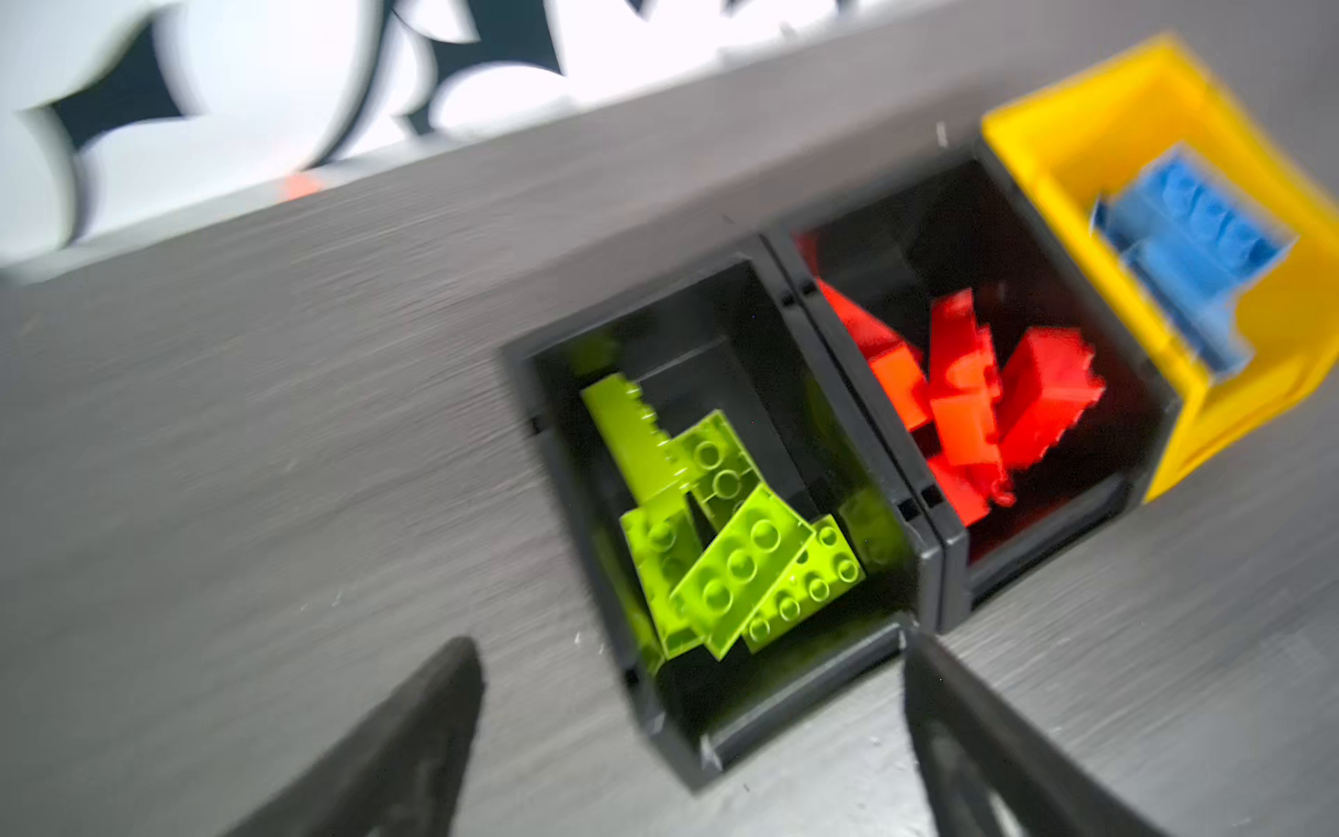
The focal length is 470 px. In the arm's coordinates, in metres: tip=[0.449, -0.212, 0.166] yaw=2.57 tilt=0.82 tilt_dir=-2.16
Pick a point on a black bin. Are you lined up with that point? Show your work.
Black bin: pixel (789, 699)
Where the gripper would land if lowered straight down: (677, 621)
Gap right in the image ≈ 0.044 m
Gap up in the image ≈ -0.026 m
Image right, in the arm's axes = (cos(yaw), sin(yaw)) = (cos(2.57), sin(2.57)) = (-0.841, 0.541)
Image up, in the arm's axes = (-sin(yaw), cos(yaw)) = (-0.541, -0.841)
Move = gap right · image right + gap up · image up = 0.044 · (-0.841, 0.541) + (-0.026) · (-0.541, -0.841) = (-0.023, 0.046) m
New position = tip + move = (0.449, -0.212) + (-0.023, 0.046) = (0.426, -0.166) m
Distance to move = √((-0.023)² + 0.046²) = 0.051 m
Lined up (within 0.02 m)? 0.051 ≥ 0.02, so no
